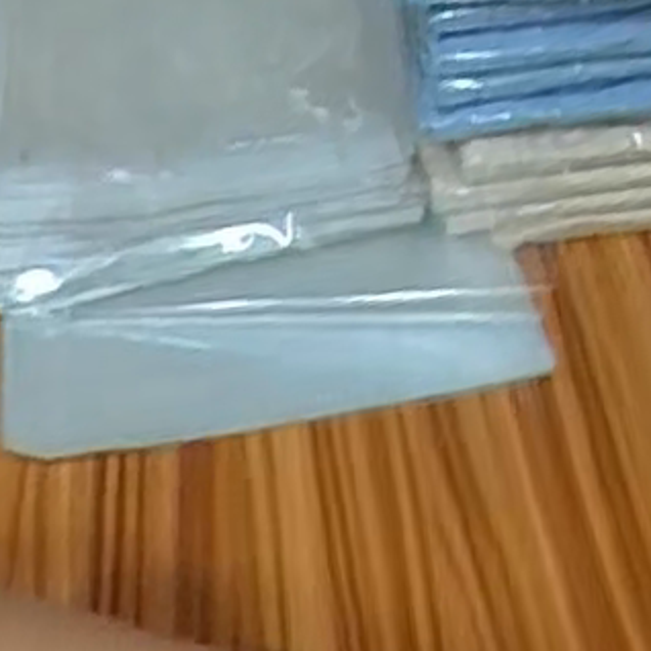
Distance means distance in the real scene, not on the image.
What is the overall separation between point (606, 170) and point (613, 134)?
18 millimetres

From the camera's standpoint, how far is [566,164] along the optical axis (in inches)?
24.66

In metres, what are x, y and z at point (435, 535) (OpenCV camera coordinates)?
(0.045, 0.085, 0.585)

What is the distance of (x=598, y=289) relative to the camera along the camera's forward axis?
625 millimetres

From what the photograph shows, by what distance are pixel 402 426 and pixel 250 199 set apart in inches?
5.16

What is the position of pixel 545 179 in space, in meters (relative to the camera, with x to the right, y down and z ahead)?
(0.099, -0.066, 0.630)

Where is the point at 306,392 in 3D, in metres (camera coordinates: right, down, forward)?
(-0.008, 0.029, 0.633)

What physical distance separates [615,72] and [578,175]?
53 millimetres

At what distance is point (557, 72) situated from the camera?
1.962ft

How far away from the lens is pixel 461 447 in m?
0.590

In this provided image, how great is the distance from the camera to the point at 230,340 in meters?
0.638

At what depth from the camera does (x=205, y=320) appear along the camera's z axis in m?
0.638

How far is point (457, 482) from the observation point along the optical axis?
1.928 feet

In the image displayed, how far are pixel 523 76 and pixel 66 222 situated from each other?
21.5cm

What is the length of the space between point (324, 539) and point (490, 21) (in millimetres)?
223

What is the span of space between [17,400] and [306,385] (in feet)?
0.415

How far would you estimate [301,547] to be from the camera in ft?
1.927

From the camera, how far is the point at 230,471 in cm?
59.2
